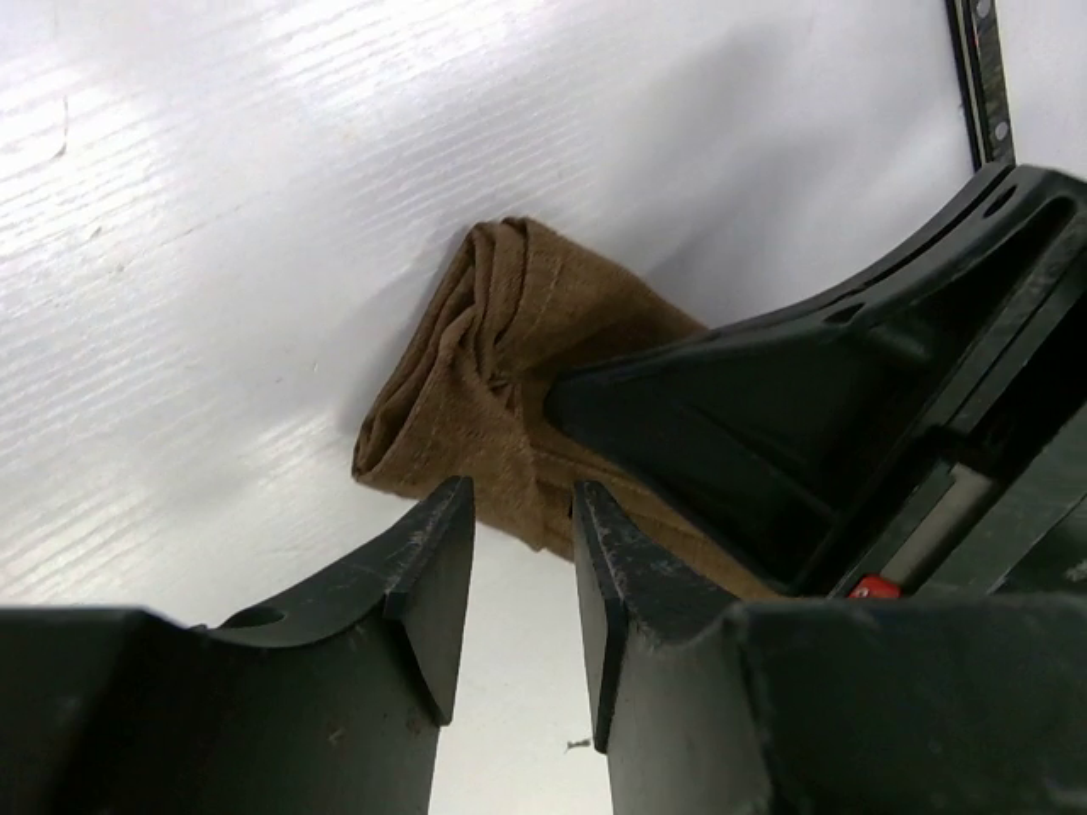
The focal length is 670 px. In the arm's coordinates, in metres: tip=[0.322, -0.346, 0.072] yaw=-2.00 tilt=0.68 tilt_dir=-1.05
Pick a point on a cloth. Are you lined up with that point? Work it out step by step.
Cloth: pixel (530, 306)
Where the gripper would land if it went straight down: (480, 445)
Gap right in the image ≈ 0.019 m
Gap up in the image ≈ 0.034 m
Image right, in the arm's axes = (cos(yaw), sin(yaw)) = (cos(-2.00), sin(-2.00)) = (-0.416, -0.909)
Image up, in the arm's axes = (-sin(yaw), cos(yaw)) = (0.909, -0.416)
Move = gap right × image right + gap up × image up = 0.019 × (-0.416, -0.909) + 0.034 × (0.909, -0.416) = (0.023, -0.031) m
Target = tip + move = (0.322, -0.346) + (0.023, -0.031) = (0.345, -0.377) m
Length of the move = √(0.023² + (-0.031)²) = 0.039 m
Lined up (within 0.02 m)? 0.039 ≥ 0.02, so no
